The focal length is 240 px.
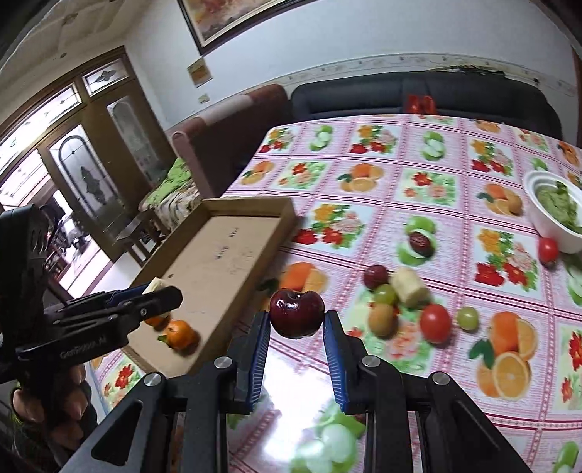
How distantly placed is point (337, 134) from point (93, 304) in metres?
0.526

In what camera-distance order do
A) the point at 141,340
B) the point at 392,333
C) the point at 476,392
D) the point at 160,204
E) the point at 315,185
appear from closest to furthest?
the point at 476,392
the point at 392,333
the point at 141,340
the point at 315,185
the point at 160,204

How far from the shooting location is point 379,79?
117.4 centimetres

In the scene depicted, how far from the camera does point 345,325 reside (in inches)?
8.57

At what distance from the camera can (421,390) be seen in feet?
0.183

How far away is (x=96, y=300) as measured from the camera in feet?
0.510

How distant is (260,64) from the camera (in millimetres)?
1649

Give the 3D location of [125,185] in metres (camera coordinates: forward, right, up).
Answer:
(2.513, -2.155, 0.719)

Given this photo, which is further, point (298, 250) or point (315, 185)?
point (315, 185)

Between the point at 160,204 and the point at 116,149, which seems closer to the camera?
the point at 160,204

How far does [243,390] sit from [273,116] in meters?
1.872

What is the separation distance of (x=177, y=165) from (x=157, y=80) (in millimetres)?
1394

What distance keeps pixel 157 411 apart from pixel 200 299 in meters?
0.267

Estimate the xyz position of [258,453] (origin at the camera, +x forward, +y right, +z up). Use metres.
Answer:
(0.137, -0.029, -0.182)

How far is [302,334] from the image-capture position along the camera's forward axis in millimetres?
115

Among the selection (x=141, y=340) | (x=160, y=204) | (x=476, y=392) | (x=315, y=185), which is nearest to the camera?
(x=476, y=392)

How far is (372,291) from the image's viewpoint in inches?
9.30

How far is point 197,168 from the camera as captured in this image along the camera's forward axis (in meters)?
1.339

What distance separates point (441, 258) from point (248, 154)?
147.2cm

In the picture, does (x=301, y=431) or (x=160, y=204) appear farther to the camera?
(x=160, y=204)

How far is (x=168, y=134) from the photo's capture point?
288.3cm

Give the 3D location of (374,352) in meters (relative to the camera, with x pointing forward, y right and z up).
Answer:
(0.186, 0.076, -0.103)

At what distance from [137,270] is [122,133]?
6.100 feet
